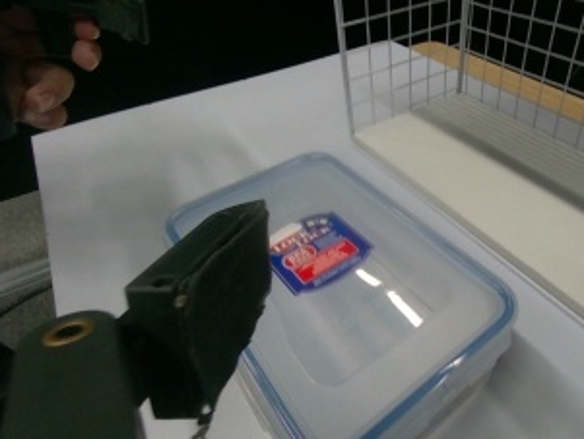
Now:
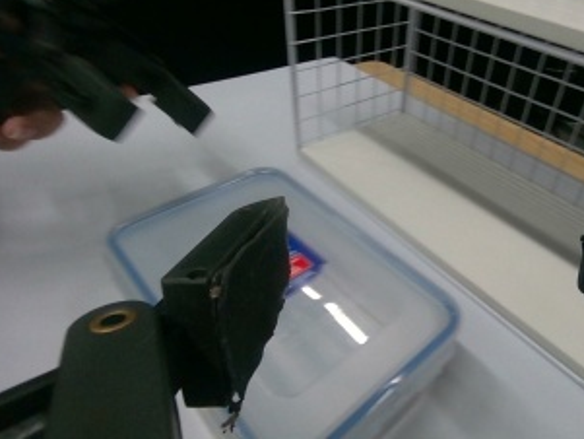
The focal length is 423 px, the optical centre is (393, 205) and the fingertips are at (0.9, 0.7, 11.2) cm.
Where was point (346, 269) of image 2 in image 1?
[395, 253]
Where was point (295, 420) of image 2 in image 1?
[339, 410]
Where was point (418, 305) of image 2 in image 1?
[471, 292]
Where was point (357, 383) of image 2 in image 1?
[407, 371]
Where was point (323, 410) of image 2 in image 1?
[368, 400]
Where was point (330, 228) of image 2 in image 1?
[379, 212]
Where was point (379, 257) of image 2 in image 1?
[430, 241]
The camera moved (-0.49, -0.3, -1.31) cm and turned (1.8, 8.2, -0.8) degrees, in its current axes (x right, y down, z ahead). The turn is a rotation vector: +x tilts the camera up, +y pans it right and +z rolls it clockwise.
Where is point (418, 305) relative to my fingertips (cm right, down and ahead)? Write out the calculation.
Match in image 1: (471, 292)
Lens distortion: small
Corrected for the turn = (471, 292) rotated by (-1.8, -8.2, 0.8) degrees = (409, 305)
Shift in x = 409 - 418 = -9 px, too small to triangulate
Estimated depth ~ 22.6 cm
Right of the camera = (x - centre x) * depth / focal length = (418 - 393) * 22.6 / 423 = 1.3 cm
Down from the camera = (y - centre y) * depth / focal length = (305 - 205) * 22.6 / 423 = 5.3 cm
Offset = (right, down, depth) - fingertips = (1.3, 5.3, 22.6) - (0.9, 0.7, 11.2) = (0.4, 4.6, 11.4) cm
Would closing now pinch that exact spot? no
